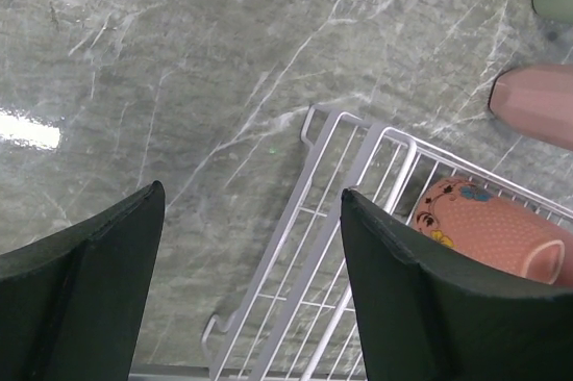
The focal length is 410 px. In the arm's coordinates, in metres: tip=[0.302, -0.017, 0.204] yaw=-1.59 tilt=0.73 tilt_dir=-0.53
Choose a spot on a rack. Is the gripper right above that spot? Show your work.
Rack: at (353, 166)
Going straight down, the gripper lands at: (163, 110)
Gap right in the picture ≈ 0.110 m
Gap up in the picture ≈ -0.029 m
Picture right, in the arm's axes = (cos(yaw), sin(yaw)) = (cos(-1.59), sin(-1.59)) = (-0.019, -1.000)
Picture up, in the arm's axes = (-sin(yaw), cos(yaw)) = (1.000, -0.019)
Move = gap right × picture right + gap up × picture up = 0.110 × (-0.019, -1.000) + (-0.029) × (1.000, -0.019) = (-0.031, -0.109) m
Target = tip + move = (0.302, -0.017) + (-0.031, -0.109) = (0.271, -0.126) m
Distance to move = √((-0.031)² + (-0.109)²) = 0.113 m
Lined up (within 0.02 m)? 0.113 ≥ 0.02, so no
